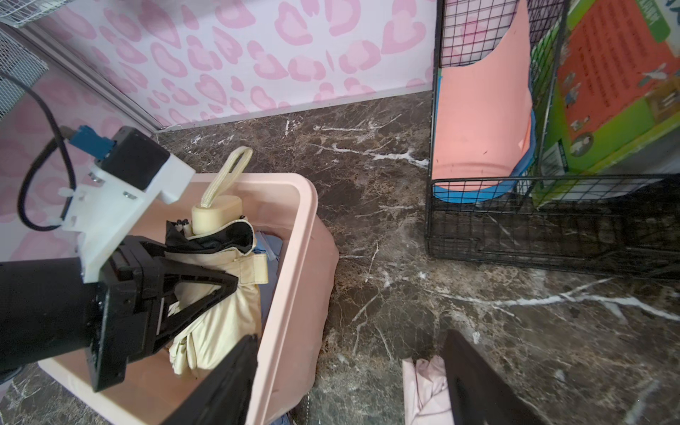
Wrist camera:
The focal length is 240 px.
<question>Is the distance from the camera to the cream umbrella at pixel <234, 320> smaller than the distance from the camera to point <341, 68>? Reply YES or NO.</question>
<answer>YES.</answer>
